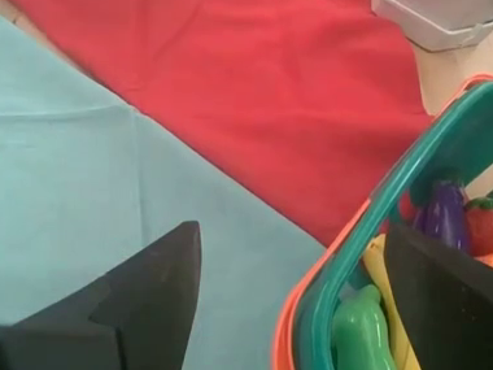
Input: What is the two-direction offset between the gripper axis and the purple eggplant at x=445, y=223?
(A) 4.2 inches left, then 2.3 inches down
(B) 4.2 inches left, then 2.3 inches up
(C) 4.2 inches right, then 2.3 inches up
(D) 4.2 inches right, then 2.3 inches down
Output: D
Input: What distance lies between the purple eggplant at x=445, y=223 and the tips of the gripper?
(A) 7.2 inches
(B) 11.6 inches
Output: A
